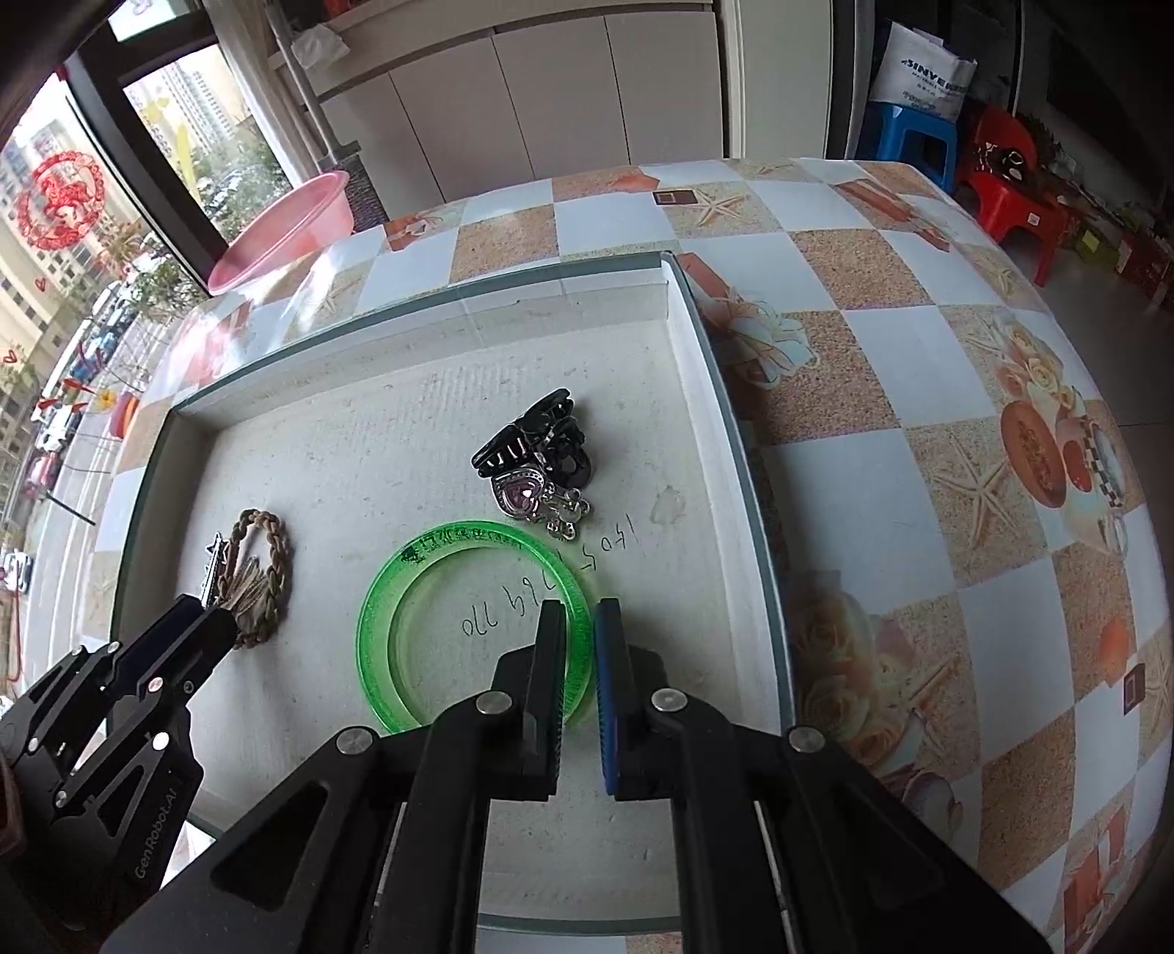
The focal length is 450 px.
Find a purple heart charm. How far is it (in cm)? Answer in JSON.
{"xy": [525, 496], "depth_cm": 14.4}
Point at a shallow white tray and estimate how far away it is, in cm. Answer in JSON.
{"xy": [331, 441], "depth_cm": 18.3}
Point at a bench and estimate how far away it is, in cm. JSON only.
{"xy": [918, 368], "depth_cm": 14.8}
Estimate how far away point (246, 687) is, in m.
0.141
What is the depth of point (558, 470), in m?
0.144
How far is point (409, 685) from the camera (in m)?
0.131
